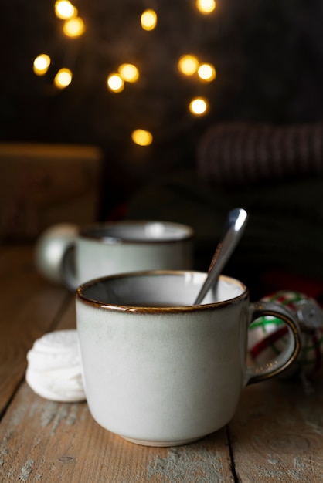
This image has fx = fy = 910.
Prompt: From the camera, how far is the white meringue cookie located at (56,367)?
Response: The depth is 522 mm.

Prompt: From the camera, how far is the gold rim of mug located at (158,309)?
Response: The depth is 446 mm.

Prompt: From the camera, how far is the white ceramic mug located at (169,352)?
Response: The depth is 450 mm.

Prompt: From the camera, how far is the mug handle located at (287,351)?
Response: The depth is 494 mm.

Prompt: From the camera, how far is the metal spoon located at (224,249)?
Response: The depth is 524 mm.

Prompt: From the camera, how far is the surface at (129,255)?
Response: The depth is 632 mm.

